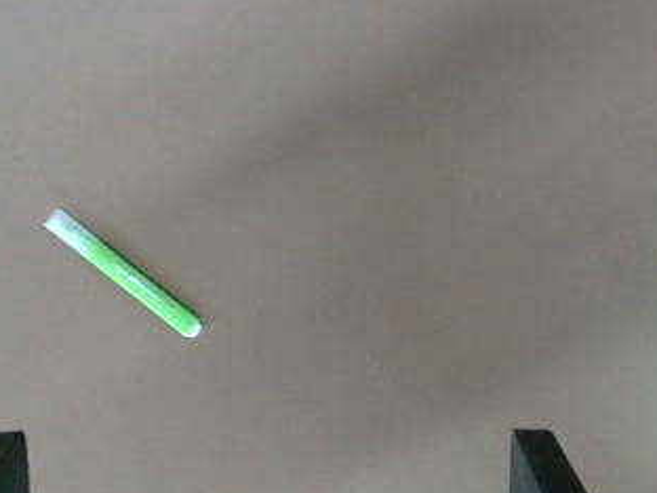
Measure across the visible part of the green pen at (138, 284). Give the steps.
Physical size: about 13.4 cm
Edges: (51, 214), (199, 333)
Apparent size = sqrt((199 - 51)^2 + (333 - 214)^2) = 190 px
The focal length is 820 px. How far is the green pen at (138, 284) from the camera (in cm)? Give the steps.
Distance = focal length * physical size / apparent size = 820 * 13.4 / 190 = 57.8 cm
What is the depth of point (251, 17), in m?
0.517
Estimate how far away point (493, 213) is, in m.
0.562
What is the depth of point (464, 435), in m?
0.626
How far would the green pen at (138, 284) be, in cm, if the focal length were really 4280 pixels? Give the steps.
Distance = focal length * physical size / apparent size = 4280 * 13.4 / 190 = 301.9 cm
